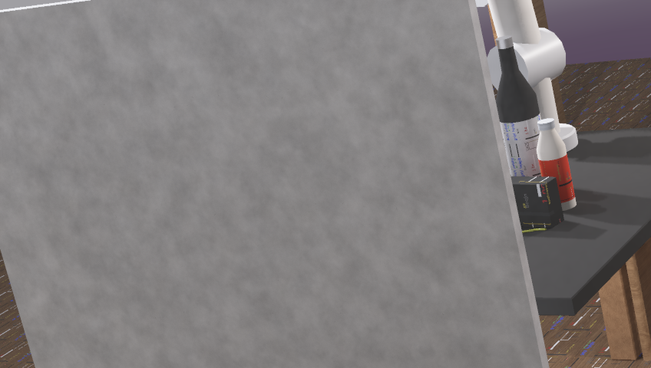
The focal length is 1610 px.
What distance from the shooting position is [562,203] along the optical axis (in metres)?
2.866

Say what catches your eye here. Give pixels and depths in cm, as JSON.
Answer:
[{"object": "bottle", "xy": [555, 162], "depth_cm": 284.5}]

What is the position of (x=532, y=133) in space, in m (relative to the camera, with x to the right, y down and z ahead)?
(0.378, -0.093, 2.942)

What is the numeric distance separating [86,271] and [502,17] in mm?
977

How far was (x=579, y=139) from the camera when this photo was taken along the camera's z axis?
3284 millimetres

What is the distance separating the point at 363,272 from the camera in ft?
8.078

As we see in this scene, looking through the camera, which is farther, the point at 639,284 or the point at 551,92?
the point at 639,284

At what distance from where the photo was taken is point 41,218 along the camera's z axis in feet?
9.157

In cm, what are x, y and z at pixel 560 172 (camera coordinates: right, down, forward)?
(41.7, -2.0, 285.2)

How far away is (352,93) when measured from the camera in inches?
92.78

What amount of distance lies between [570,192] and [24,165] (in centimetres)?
96.1

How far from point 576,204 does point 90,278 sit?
870 millimetres

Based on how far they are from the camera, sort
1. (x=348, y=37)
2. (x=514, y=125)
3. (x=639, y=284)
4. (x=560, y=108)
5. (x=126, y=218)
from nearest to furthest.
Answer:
(x=348, y=37) < (x=126, y=218) < (x=514, y=125) < (x=639, y=284) < (x=560, y=108)

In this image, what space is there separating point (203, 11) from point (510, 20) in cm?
89.8

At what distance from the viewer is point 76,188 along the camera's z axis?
272.1 cm

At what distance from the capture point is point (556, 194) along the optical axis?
280.0 centimetres

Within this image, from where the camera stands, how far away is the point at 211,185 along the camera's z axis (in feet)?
8.402

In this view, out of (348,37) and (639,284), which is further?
(639,284)
